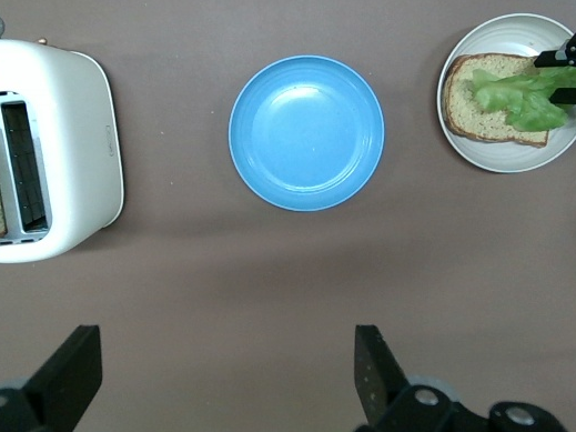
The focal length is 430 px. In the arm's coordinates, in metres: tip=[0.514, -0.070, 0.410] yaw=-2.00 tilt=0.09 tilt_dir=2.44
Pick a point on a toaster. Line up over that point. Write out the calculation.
Toaster: pixel (64, 138)
Spot straight below the gripper: (256, 164)
Error right in the image: about -0.185 m
Error up in the image: about 0.053 m
Image right, in the arm's axes = (cos(yaw), sin(yaw)) = (cos(-2.00), sin(-2.00)) = (-0.416, -0.909)
Image up, in the arm's axes = (-sin(yaw), cos(yaw)) = (0.909, -0.416)
Move = error right * image right + error up * image up = -0.185 * (-0.416, -0.909) + 0.053 * (0.909, -0.416) = (0.125, 0.146) m
Target = tip + move = (0.514, -0.070) + (0.125, 0.146) = (0.639, 0.076) m
Length of the move = sqrt(0.125^2 + 0.146^2) = 0.192 m
Lined up before the move (within 0.02 m)? 0.192 >= 0.02, so no
